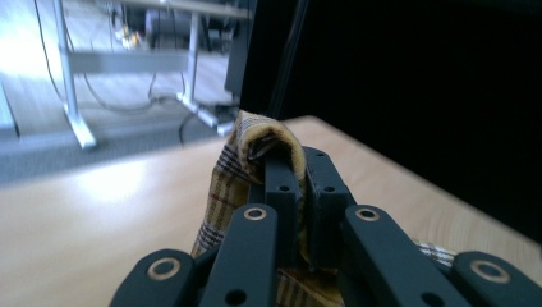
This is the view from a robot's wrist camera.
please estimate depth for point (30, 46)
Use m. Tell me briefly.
The depth is 2.30 meters.
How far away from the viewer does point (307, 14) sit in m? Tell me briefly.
About 1.11 meters.
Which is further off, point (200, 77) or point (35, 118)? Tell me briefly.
Point (200, 77) is the farther one.
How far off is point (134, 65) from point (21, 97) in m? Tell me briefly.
0.69 meters or so.
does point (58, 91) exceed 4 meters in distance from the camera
No.
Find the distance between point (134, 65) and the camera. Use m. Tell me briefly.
Around 1.71 meters.
